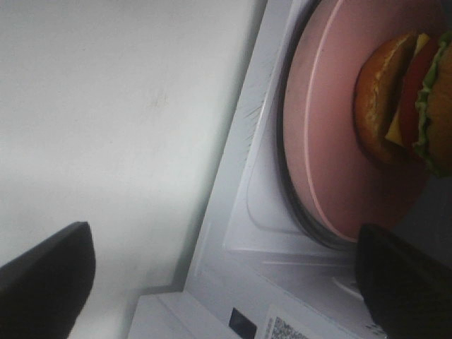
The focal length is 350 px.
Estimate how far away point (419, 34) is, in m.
0.27
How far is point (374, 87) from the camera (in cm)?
26.3
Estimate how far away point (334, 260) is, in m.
0.31
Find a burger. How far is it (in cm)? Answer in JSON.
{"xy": [402, 107], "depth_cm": 25.2}
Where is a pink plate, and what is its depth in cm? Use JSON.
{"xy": [347, 191], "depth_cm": 29.5}
